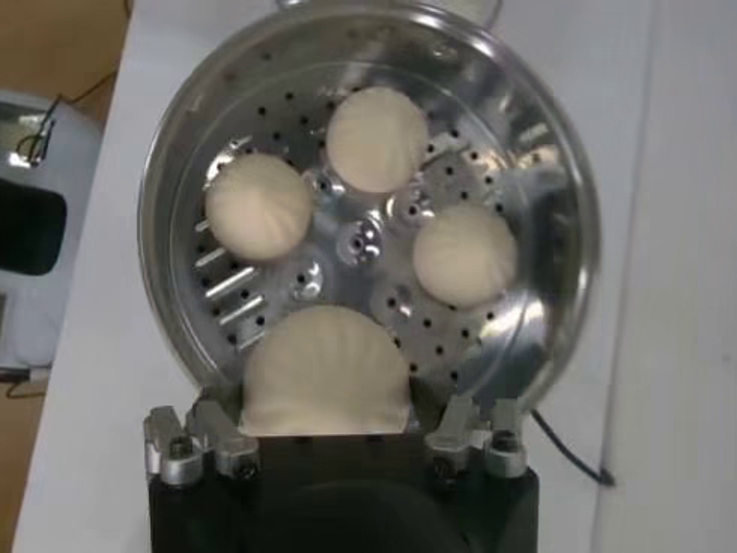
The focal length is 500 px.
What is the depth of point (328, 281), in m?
0.38
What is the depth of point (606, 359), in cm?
55.3
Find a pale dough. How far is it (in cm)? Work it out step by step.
Pixel: (378, 132)
Edge pixels: (352, 184), (402, 95)
Size in pixels = √((402 − 352)² + (184 − 95)²) = 102 px
True size ≈ 7.2 cm
Distance = focal length × true size / size in pixels = 500 × 7.2 / 102 = 35.3 cm
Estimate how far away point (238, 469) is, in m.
0.15
